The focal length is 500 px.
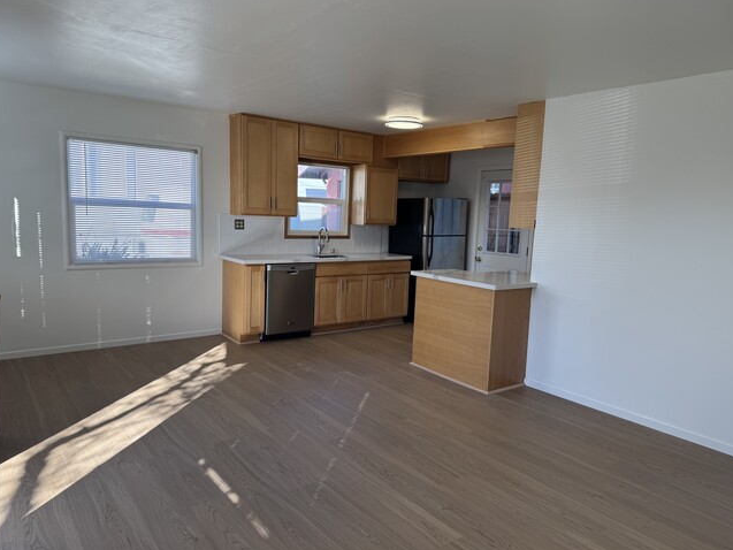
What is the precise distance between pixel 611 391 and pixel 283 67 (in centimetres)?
330

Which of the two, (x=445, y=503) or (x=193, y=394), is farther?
(x=193, y=394)

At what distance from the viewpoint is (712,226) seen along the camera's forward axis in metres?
3.16

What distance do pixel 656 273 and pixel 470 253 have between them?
3448mm

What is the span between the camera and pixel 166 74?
12.2ft

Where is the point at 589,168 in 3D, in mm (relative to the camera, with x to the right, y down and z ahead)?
(1691, -806, 3818)

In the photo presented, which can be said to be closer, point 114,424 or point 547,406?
point 114,424

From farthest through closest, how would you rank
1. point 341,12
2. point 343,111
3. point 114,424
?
point 343,111 → point 114,424 → point 341,12

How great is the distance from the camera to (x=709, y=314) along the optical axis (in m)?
3.19

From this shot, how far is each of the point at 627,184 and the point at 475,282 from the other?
50.7 inches

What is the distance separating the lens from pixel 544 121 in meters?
4.10

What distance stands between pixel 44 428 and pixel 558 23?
3.71 metres

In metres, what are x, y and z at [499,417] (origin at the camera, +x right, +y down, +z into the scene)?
(0.95, 1.01, 3.58)

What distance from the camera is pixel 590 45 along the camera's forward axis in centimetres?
277

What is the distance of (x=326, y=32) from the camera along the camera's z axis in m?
2.72

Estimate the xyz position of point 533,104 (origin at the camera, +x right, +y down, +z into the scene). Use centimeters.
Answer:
(138, -142, 418)

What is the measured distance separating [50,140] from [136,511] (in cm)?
349

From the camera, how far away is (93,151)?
464 cm

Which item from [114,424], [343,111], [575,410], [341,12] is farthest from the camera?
[343,111]

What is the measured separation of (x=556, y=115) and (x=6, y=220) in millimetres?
4625

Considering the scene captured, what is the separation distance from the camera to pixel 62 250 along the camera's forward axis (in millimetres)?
4542

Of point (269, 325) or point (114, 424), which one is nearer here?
point (114, 424)

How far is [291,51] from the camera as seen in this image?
307 centimetres
